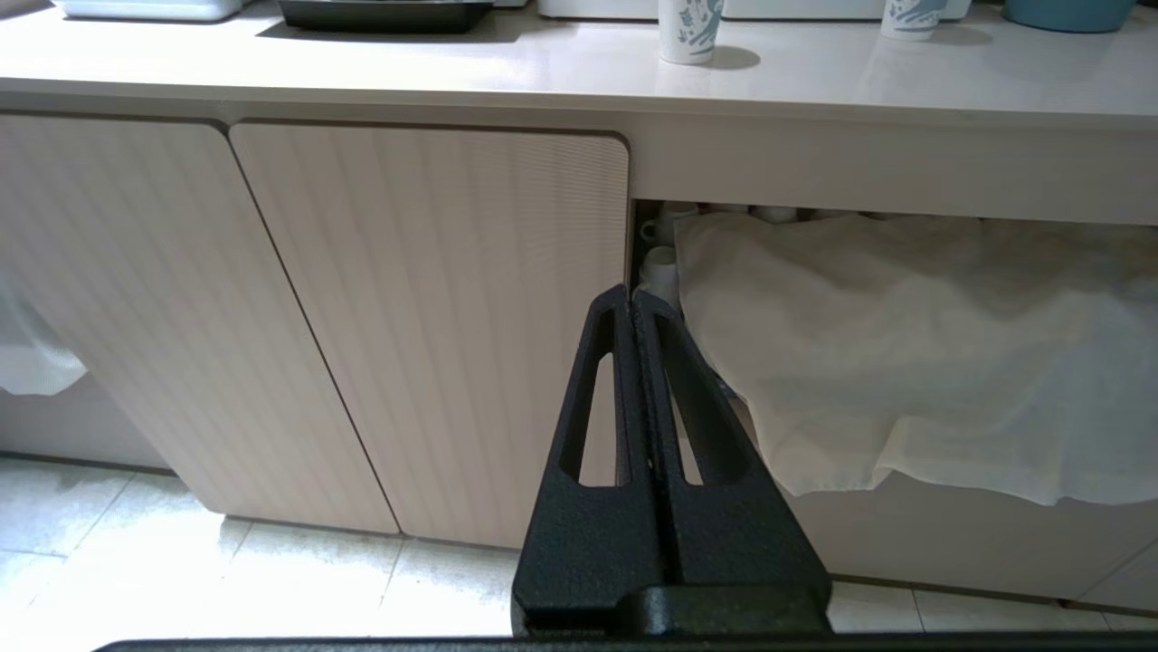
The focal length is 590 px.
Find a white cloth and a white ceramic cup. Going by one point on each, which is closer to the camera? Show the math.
White cloth: pixel (930, 345), depth: about 79.3 cm
White ceramic cup: pixel (677, 51), depth: about 57.6 cm
Compare the depths: 57.6 < 79.3
Closer: white ceramic cup
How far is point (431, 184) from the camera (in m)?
0.605
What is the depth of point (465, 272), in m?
0.677
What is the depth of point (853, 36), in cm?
64.7
